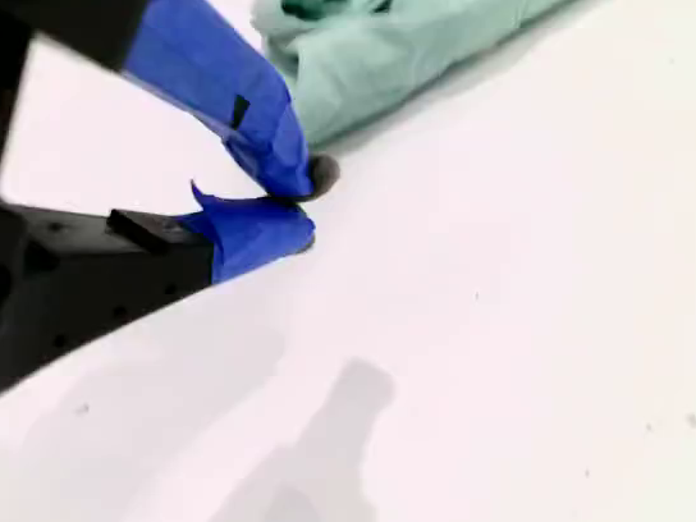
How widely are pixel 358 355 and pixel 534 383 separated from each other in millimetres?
57

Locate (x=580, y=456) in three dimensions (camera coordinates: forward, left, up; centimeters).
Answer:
(14.3, -5.9, -5.4)

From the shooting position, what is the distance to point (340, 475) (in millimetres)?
161

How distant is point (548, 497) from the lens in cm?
13.9

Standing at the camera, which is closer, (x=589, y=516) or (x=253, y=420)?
(x=589, y=516)

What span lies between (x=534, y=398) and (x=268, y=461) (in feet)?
0.269

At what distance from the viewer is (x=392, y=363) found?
0.181 metres

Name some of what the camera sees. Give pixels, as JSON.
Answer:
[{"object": "tshirt", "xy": [429, 17]}]

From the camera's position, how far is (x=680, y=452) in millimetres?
135

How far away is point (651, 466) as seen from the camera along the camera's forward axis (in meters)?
0.136

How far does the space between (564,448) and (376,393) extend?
0.184 ft

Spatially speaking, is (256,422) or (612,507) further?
(256,422)

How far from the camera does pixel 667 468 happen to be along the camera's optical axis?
0.134m

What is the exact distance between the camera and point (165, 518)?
171 mm

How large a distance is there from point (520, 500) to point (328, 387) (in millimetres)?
68

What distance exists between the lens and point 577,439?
14.6cm

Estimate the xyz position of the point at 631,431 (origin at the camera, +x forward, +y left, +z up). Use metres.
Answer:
(0.142, -0.071, -0.047)
